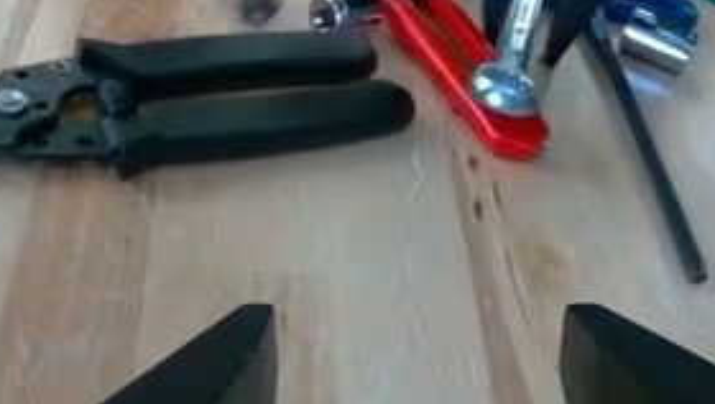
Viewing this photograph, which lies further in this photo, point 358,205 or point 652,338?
point 358,205

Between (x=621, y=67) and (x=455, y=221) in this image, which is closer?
(x=455, y=221)

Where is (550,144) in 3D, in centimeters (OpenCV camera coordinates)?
(6.2, -1.9, 26.8)

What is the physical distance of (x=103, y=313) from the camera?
7.06 inches

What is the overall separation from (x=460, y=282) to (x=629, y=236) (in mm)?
62

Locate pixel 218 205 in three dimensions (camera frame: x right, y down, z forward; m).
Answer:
(-0.036, 0.001, 0.212)

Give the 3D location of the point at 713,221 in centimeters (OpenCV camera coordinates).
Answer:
(11.0, 0.6, 25.6)

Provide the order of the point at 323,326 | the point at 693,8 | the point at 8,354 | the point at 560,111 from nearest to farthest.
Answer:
the point at 8,354 < the point at 323,326 < the point at 560,111 < the point at 693,8

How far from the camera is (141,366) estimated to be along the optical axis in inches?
6.75

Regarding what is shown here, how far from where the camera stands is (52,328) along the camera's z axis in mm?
173

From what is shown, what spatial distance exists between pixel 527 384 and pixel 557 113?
120mm

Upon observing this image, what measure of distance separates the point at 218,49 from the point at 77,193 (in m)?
0.065

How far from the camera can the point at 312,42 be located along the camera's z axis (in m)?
0.258

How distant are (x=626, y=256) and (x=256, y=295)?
10.8cm

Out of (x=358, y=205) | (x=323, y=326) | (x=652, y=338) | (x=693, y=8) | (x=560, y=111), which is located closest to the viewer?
(x=652, y=338)

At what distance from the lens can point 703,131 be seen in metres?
0.295

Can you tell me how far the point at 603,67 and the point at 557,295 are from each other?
13.1 cm

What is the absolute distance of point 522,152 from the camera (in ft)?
0.836

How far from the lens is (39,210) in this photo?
0.197 meters

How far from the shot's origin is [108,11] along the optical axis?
26.9 cm

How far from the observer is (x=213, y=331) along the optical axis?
95 mm

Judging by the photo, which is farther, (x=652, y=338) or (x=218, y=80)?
(x=218, y=80)

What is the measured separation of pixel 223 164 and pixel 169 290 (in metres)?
0.047
